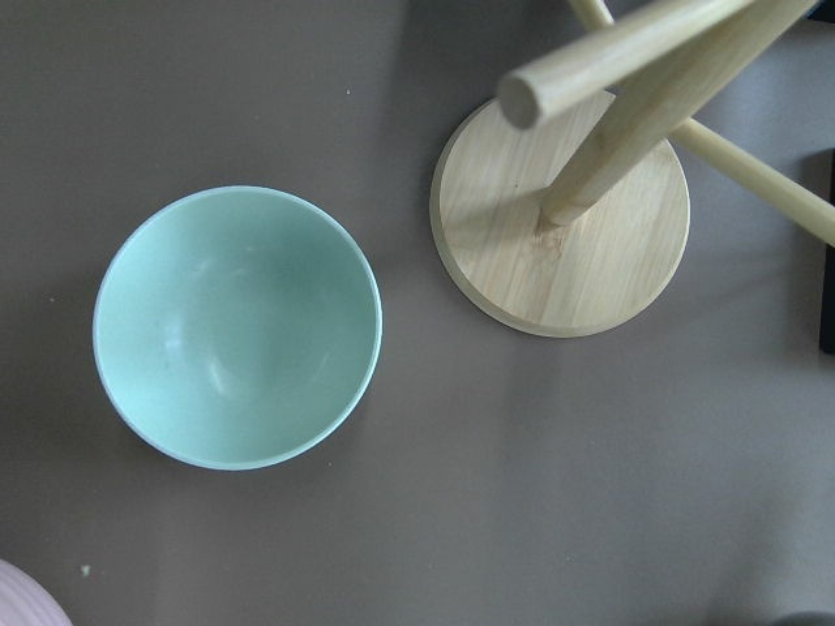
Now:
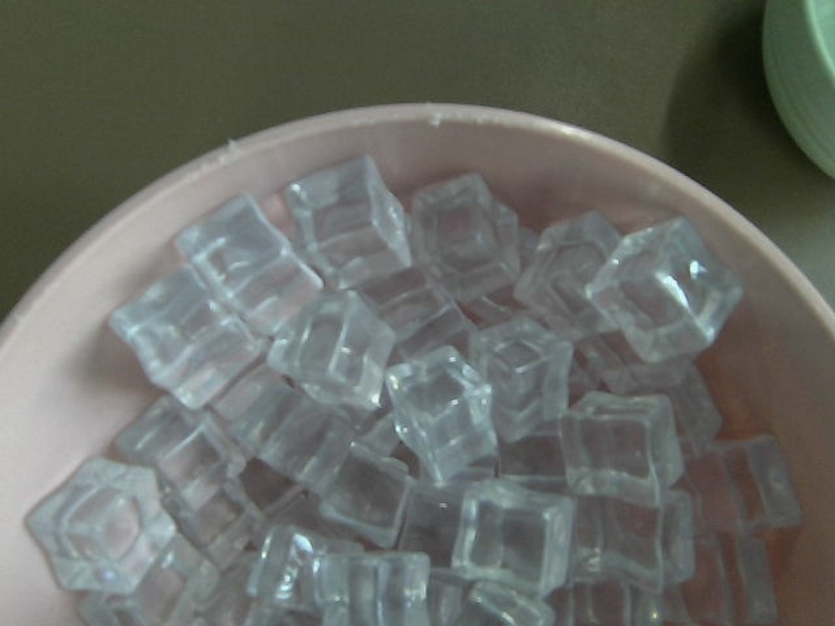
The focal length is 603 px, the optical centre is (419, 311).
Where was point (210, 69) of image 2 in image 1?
out of view
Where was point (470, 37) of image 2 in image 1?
out of view
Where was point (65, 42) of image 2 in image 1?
out of view
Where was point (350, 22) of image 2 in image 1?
out of view
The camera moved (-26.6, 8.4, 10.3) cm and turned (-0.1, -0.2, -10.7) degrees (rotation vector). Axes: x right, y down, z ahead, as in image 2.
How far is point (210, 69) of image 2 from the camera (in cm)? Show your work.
In image 1: out of view, so can't triangulate
Depth ≈ 22.6 cm
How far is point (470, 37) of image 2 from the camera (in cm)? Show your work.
In image 1: out of view, so can't triangulate
Depth ≈ 23.3 cm
